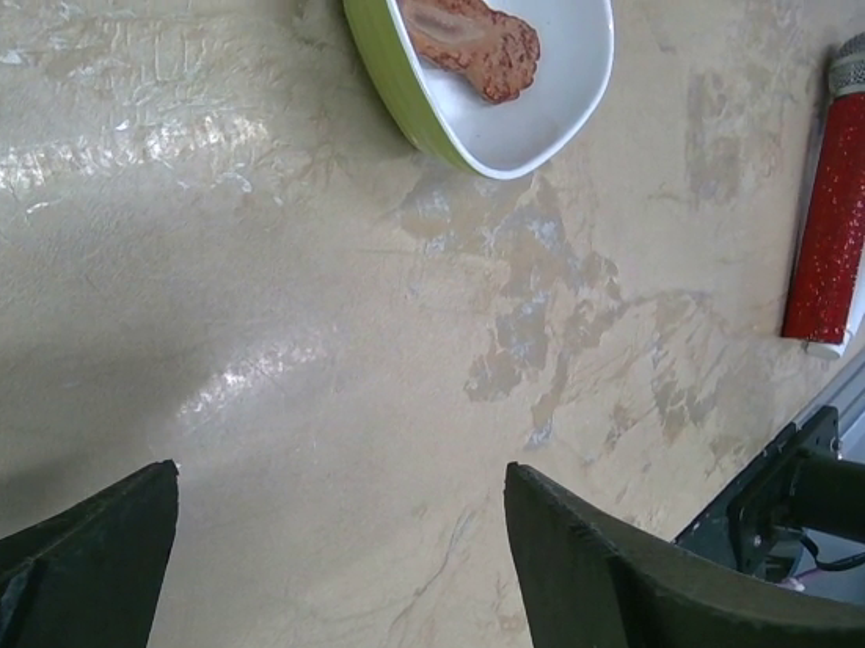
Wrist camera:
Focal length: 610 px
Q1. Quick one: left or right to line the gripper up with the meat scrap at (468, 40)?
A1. Right

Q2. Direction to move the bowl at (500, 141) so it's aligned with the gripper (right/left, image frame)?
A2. Left

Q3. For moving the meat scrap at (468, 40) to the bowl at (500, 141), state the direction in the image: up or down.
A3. Down

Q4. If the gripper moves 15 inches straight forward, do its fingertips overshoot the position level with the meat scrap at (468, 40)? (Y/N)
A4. Y

